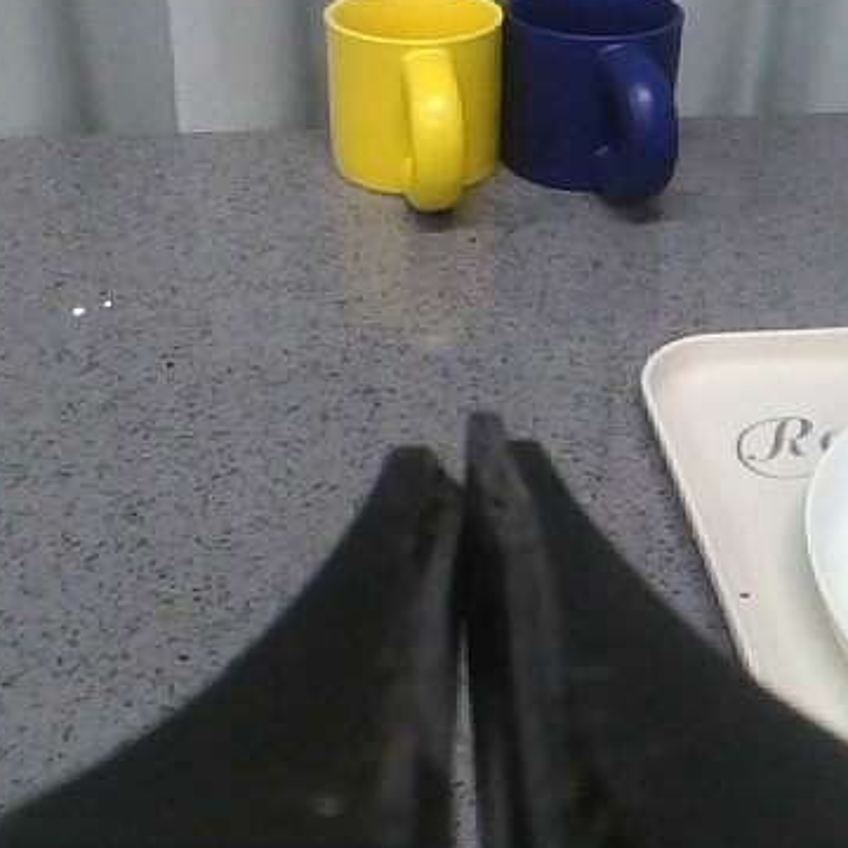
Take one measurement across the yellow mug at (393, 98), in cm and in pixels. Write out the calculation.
True size ≈ 8.3 cm
Edges: (330, 98), (498, 98)
Size in the image = 498 − 330 = 168 px
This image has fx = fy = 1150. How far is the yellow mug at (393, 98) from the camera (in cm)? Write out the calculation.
Distance from the camera = focal length × true size / size in the image = 1150 × 8.3 / 168 = 56.8 cm
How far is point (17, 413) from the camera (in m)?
0.422
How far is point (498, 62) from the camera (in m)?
0.571
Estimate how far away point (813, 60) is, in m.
0.662
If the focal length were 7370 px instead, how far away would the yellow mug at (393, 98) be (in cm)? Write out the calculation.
Distance from the camera = focal length × true size / size in the image = 7370 × 8.3 / 168 = 364.1 cm
